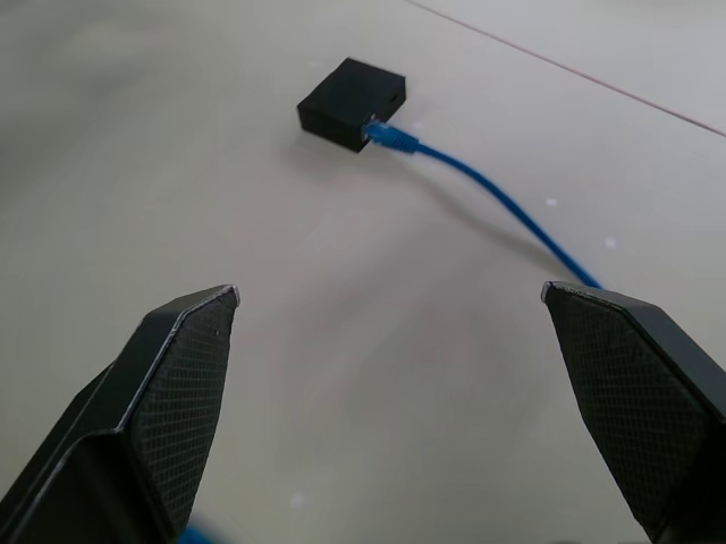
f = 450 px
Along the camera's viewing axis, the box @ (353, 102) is two hundred fifty-seven millimetres out.
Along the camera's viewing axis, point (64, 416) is fifty-nine millimetres out.
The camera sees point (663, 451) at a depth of sixty-five millimetres.
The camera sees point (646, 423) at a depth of sixty-eight millimetres.
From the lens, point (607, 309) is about seventy-eight millimetres away.
